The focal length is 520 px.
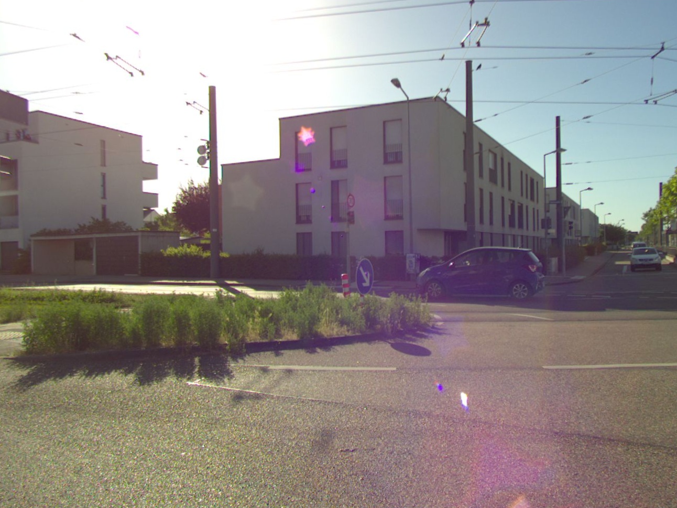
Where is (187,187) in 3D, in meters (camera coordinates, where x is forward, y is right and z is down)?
(39.81, -11.47, -4.88)

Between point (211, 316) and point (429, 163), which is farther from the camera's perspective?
point (429, 163)

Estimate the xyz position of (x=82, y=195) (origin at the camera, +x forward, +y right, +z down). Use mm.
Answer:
(45258, -22133, -4953)

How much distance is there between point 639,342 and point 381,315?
147 inches

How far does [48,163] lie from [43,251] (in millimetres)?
9525

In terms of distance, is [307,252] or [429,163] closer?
[429,163]

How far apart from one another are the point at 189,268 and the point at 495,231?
71.1ft

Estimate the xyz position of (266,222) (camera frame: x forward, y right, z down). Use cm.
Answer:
(3102, -428, -182)

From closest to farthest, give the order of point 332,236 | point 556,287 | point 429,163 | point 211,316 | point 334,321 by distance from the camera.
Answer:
point 211,316
point 334,321
point 556,287
point 429,163
point 332,236

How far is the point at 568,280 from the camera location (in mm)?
13548

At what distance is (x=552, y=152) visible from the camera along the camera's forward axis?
3060 cm

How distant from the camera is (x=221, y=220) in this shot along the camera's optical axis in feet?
106

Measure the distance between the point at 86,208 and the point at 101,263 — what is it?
15760 mm

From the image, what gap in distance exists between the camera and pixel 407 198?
23.8 meters

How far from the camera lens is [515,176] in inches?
1773

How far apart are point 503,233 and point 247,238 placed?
2023 cm

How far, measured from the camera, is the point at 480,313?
1224 centimetres

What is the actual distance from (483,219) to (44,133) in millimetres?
34709

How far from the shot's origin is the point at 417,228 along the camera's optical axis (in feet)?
88.7

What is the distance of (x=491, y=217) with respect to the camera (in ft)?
121

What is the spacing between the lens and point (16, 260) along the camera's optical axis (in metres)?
40.4

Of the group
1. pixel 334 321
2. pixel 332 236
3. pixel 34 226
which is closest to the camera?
pixel 334 321

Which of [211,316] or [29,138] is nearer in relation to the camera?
[211,316]
